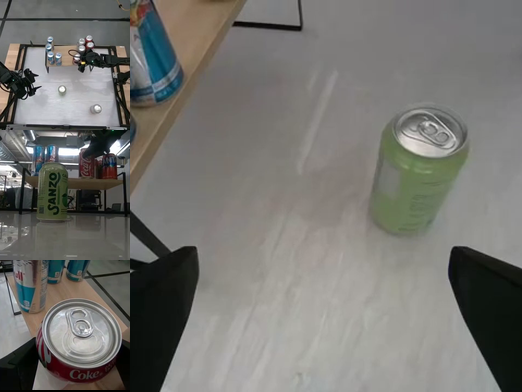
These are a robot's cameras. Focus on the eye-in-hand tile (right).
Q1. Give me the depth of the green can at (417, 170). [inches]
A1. around 10.3 in

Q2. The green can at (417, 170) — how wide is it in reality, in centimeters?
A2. around 6.6 cm

